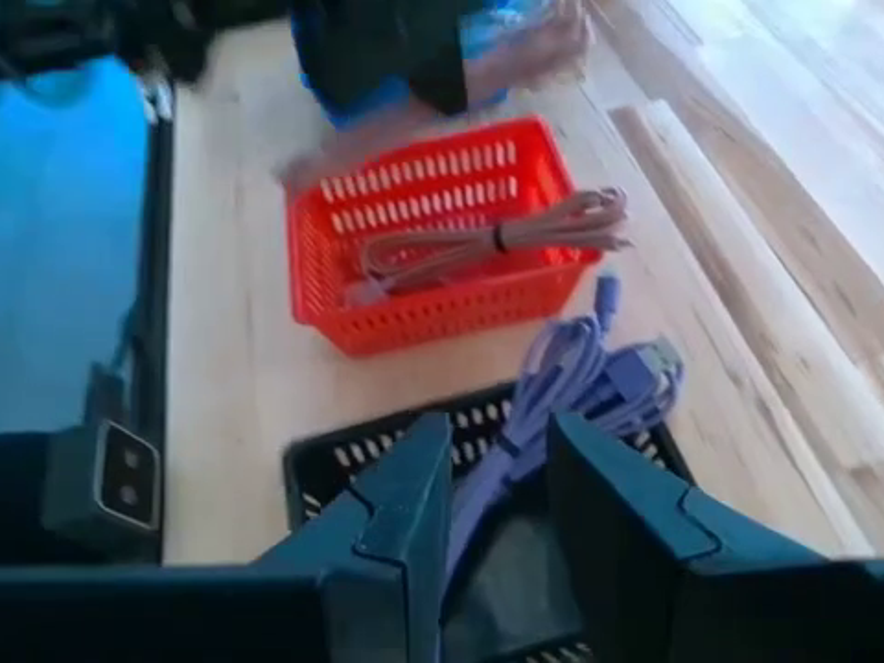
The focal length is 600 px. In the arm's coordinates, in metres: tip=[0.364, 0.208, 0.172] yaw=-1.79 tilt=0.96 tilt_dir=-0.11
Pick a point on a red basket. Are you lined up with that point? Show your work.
Red basket: pixel (402, 304)
Spot straight below the gripper: (538, 604)
Offset right in the picture ~ -0.054 m
Offset up in the picture ~ 0.128 m
Picture right, in the arm's axes = (cos(yaw), sin(yaw)) = (cos(-1.79), sin(-1.79)) = (-0.217, -0.976)
Picture up, in the arm's axes = (-sin(yaw), cos(yaw)) = (0.976, -0.217)
Move = offset right * picture right + offset up * picture up = -0.054 * (-0.217, -0.976) + 0.128 * (0.976, -0.217) = (0.137, 0.025) m
Goal = tip + move = (0.364, 0.208) + (0.137, 0.025) = (0.501, 0.233) m
Distance to move = sqrt(0.137**2 + 0.025**2) = 0.139 m
Lined up (within 0.02 m)? 0.139 >= 0.02, so no
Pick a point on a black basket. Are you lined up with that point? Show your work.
Black basket: pixel (347, 461)
Spot straight below the gripper: (538, 604)
Offset right in the picture ~ -0.079 m
Offset up in the picture ~ 0.054 m
Picture right, in the arm's axes = (cos(yaw), sin(yaw)) = (cos(-1.79), sin(-1.79)) = (-0.217, -0.976)
Picture up, in the arm's axes = (-sin(yaw), cos(yaw)) = (0.976, -0.217)
Move = offset right * picture right + offset up * picture up = -0.079 * (-0.217, -0.976) + 0.054 * (0.976, -0.217) = (0.070, 0.065) m
Goal = tip + move = (0.364, 0.208) + (0.070, 0.065) = (0.434, 0.273) m
Distance to move = sqrt(0.070**2 + 0.065**2) = 0.096 m
Lined up (within 0.02 m)? 0.096 >= 0.02, so no
